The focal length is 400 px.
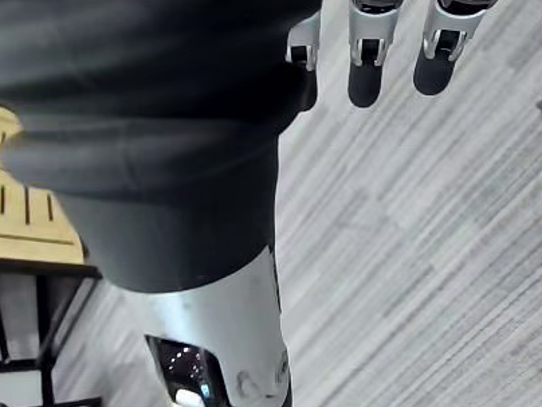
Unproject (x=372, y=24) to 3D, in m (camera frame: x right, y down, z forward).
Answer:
(0.039, -0.068, 0.149)

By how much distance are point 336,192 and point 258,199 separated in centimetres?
80.8

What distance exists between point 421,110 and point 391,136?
0.252 feet

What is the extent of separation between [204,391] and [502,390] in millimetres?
649

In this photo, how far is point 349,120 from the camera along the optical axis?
0.879 m

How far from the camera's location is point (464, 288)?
63.7cm

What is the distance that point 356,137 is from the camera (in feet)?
2.807

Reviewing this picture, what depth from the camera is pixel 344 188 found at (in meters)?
0.854

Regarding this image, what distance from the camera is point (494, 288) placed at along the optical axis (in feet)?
1.994

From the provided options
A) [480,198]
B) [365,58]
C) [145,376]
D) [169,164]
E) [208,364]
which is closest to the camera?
[169,164]

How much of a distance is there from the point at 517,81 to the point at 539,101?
51mm

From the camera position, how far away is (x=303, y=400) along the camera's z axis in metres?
0.828

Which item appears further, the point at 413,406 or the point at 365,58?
the point at 413,406

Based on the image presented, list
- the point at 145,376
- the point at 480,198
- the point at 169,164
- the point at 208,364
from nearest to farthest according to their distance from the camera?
the point at 169,164 < the point at 208,364 < the point at 480,198 < the point at 145,376

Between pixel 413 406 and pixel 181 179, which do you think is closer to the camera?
pixel 181 179

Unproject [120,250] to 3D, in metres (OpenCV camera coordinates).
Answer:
(-0.025, 0.008, 0.071)

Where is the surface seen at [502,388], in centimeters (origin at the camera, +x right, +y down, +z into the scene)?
(33.8, 27.0, 57.9)

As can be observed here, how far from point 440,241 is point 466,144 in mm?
174

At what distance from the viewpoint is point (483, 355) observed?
0.601 m

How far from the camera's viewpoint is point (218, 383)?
8.5 cm

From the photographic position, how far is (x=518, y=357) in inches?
22.33

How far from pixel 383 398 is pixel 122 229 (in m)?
0.752

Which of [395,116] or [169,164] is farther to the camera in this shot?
[395,116]
